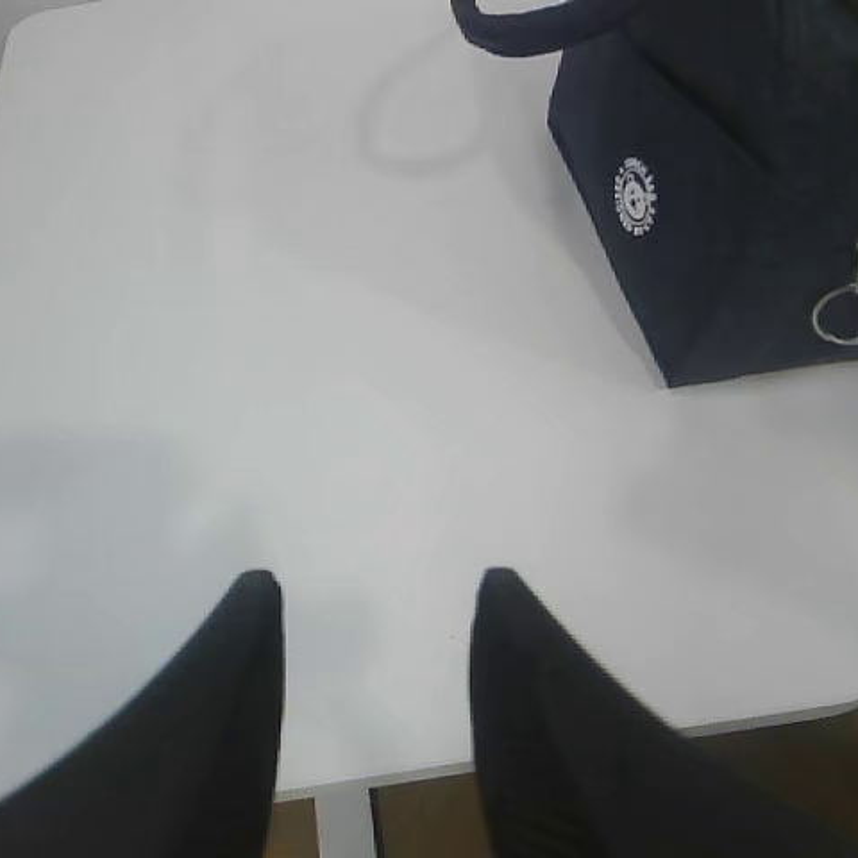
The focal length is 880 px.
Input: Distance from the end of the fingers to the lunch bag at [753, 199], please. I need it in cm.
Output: 25.1 cm
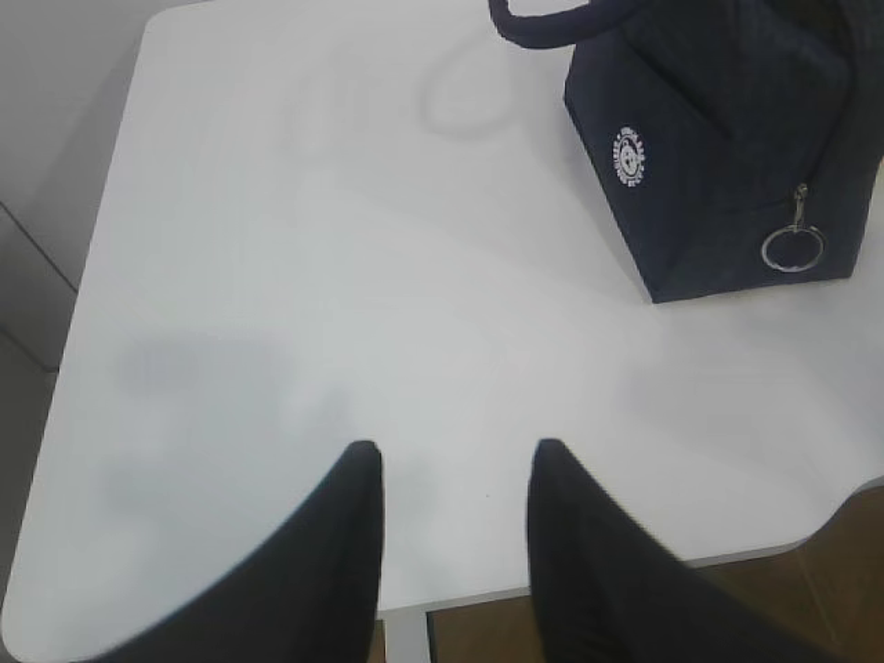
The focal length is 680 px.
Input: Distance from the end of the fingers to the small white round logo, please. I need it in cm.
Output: 29.6 cm
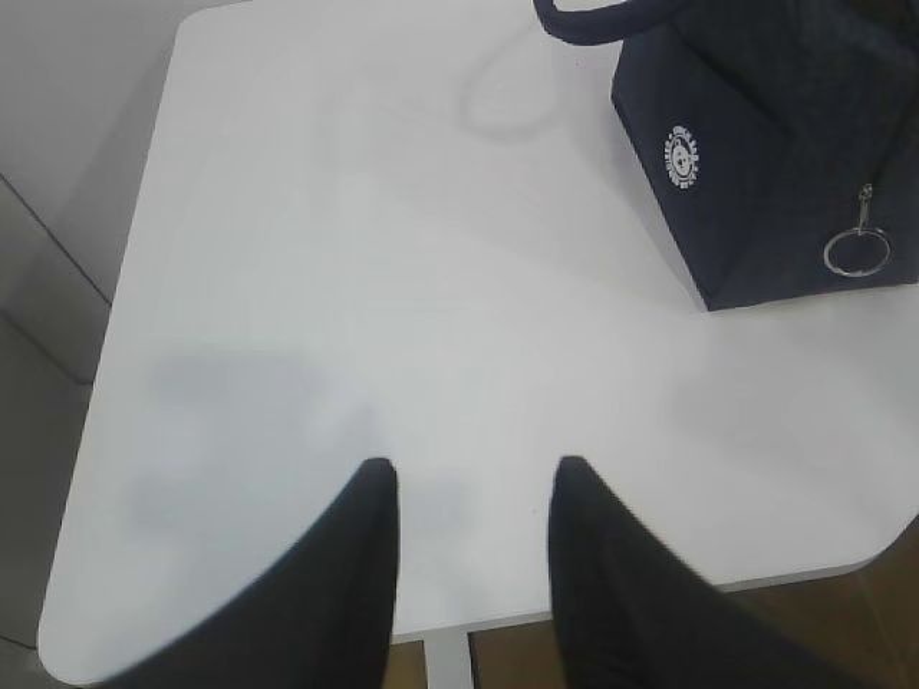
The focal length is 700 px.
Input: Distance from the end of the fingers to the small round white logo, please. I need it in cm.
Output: 29.4 cm
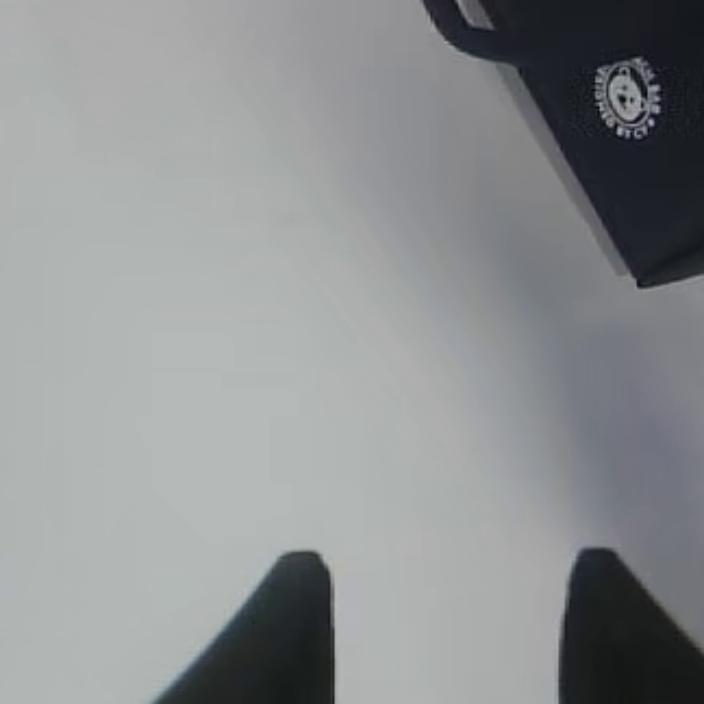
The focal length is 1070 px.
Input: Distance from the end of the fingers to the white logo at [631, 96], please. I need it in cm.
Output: 33.8 cm
